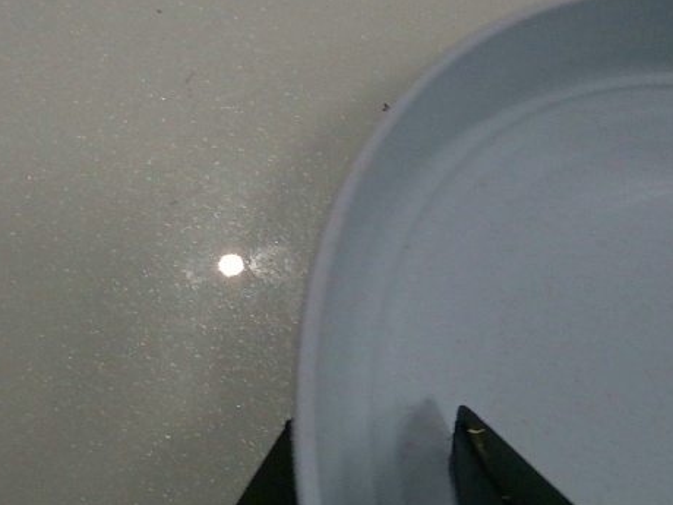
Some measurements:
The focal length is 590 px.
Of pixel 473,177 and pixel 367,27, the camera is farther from pixel 367,27.
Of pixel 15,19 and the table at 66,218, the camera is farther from pixel 15,19.
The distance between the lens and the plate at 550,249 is 12.6 centimeters.
